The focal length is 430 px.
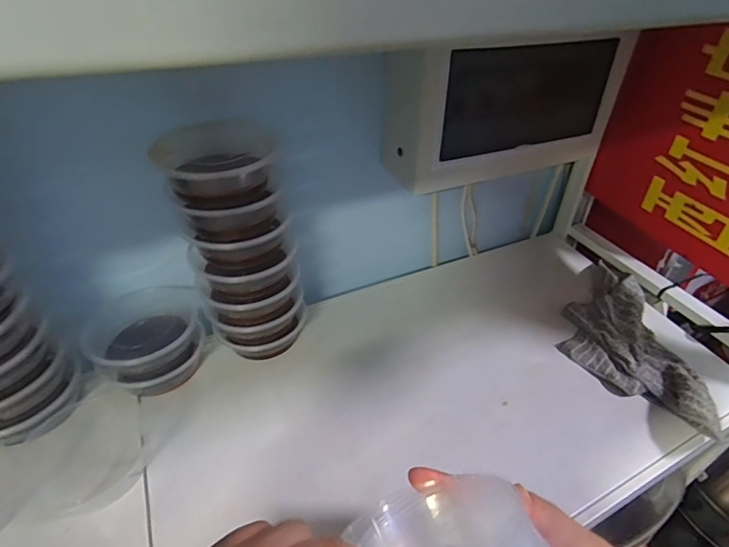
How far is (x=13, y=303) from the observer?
0.42m

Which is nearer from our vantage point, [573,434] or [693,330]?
[573,434]

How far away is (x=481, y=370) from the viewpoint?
546 millimetres

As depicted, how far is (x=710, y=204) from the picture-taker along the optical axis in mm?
522

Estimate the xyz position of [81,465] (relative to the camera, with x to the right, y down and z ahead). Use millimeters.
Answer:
(-281, 192, 453)

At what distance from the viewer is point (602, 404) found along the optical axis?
499 millimetres

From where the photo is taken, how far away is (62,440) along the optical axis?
18.30 inches

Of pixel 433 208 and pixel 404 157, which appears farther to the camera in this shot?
pixel 433 208

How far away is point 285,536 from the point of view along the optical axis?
0.23 metres

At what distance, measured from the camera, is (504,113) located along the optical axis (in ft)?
1.69

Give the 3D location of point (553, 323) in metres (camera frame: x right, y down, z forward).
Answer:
(0.280, 0.075, 0.615)

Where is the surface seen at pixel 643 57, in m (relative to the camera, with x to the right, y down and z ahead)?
(0.382, -0.295, 0.560)

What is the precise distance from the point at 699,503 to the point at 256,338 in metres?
0.98

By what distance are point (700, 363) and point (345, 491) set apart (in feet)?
1.68

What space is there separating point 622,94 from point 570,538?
1.931 ft

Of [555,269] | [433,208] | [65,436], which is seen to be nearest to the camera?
[65,436]

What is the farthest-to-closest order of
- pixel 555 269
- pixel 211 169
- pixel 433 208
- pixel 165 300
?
pixel 555 269
pixel 433 208
pixel 165 300
pixel 211 169

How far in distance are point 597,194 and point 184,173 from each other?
635mm

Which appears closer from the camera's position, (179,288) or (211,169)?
(211,169)

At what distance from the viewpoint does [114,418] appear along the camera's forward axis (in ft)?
1.60

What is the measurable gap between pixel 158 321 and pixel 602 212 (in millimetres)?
719

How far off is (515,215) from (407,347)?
1.170ft

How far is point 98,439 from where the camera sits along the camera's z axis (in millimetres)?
472
